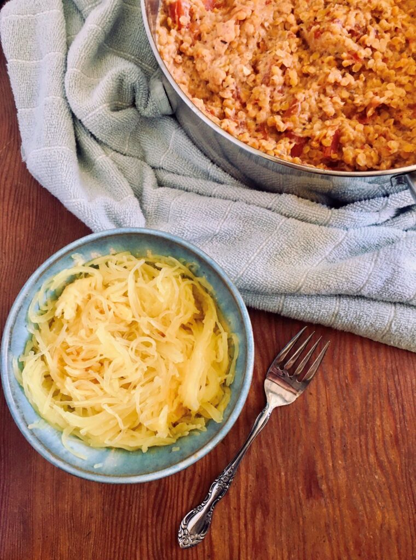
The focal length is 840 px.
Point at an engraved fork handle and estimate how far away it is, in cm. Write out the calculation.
Location: (217, 491)
Endpoints: (181, 547), (271, 406)
Size in pixels = √((271 − 181)² + (547 − 406)²) = 167 px
Actual size ≈ 10.5 cm
Distance from the camera = focal length × actual size ÷ size in pixels = 840 × 10.5 ÷ 167 = 52.8 cm
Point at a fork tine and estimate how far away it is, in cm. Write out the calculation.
Location: (316, 364)
Endpoints: (305, 380), (329, 340)
Size in pixels = √((329 − 305)² + (380 − 340)²) = 47 px
Actual size ≈ 3.0 cm
Distance from the camera = focal length × actual size ÷ size in pixels = 840 × 3.0 ÷ 47 = 53.6 cm
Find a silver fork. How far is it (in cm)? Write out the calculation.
Location: (275, 397)
Endpoints: (181, 547), (312, 333)
Size in pixels = √((312 − 181)² + (547 − 333)²) = 251 px
Actual size ≈ 16.0 cm
Distance from the camera = focal length × actual size ÷ size in pixels = 840 × 16.0 ÷ 251 = 53.5 cm
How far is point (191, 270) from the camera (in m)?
0.52
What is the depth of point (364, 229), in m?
0.55
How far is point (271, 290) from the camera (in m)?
0.55
